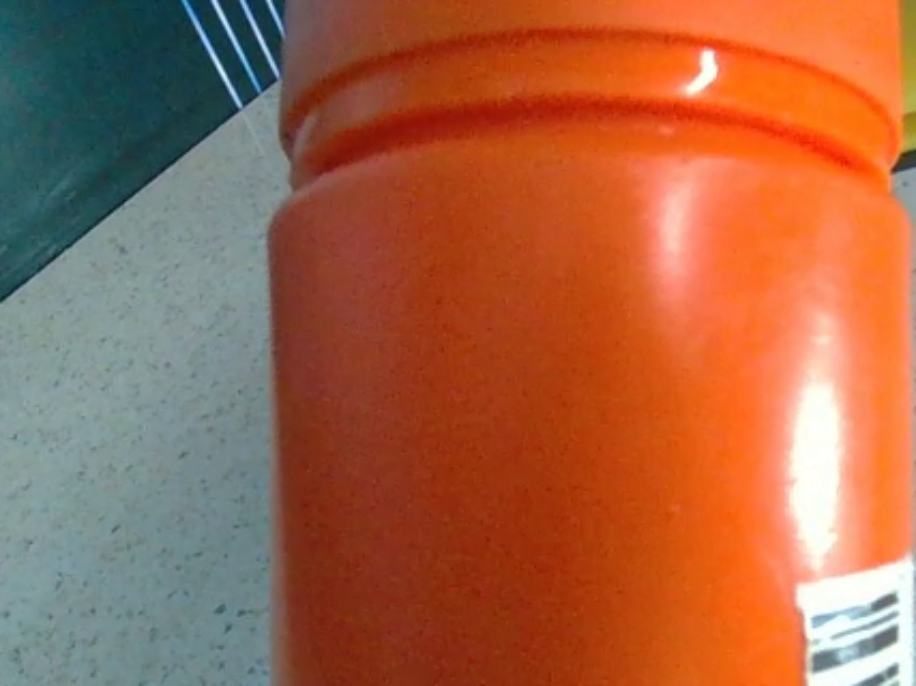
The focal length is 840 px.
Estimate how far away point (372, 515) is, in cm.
5.3
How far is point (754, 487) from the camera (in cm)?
5.1
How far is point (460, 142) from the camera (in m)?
0.051
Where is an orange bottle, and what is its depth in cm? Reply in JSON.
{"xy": [591, 234], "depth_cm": 4.8}
